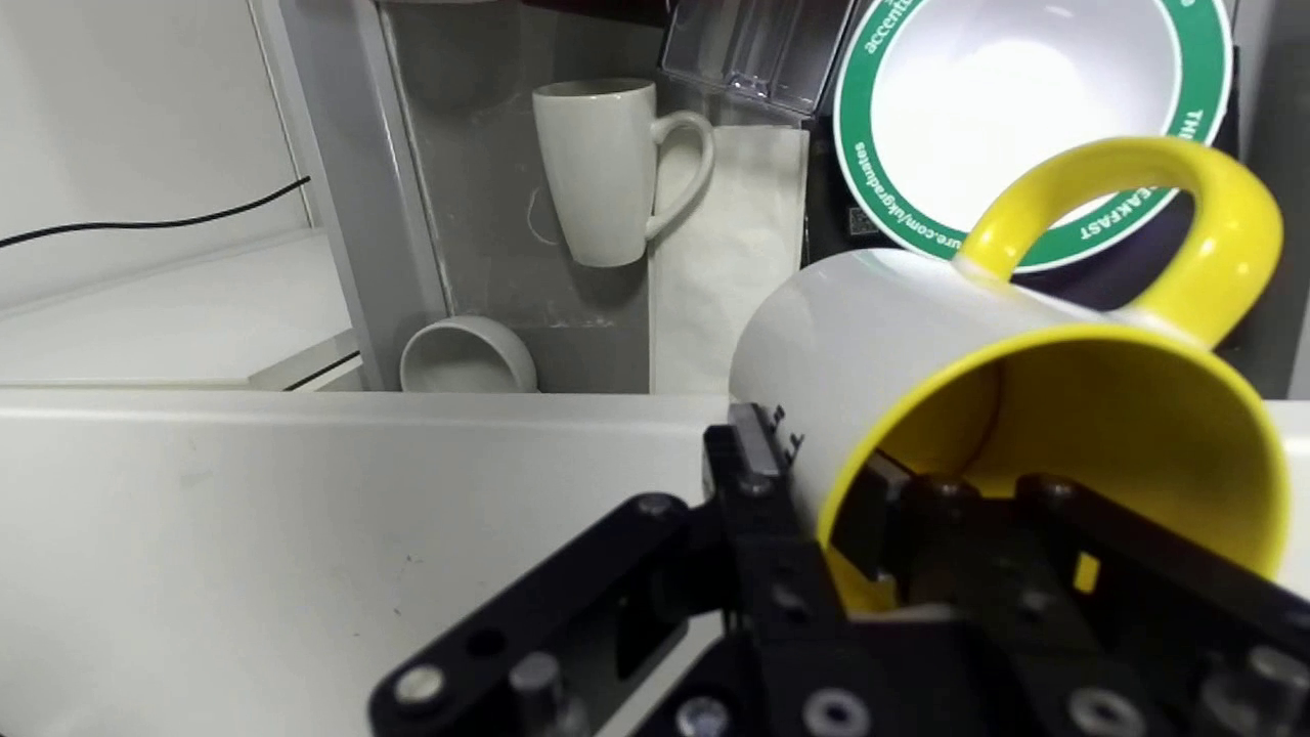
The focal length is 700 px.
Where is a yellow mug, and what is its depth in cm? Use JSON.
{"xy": [951, 327], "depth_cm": 12.2}
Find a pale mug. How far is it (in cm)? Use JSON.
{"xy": [600, 175], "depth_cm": 40.0}
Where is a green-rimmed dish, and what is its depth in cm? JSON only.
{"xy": [1035, 91], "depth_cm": 34.2}
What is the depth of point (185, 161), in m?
1.018
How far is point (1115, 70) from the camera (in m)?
0.327
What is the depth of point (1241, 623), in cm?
9.0
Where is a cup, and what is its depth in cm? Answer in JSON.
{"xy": [465, 358], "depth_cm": 51.9}
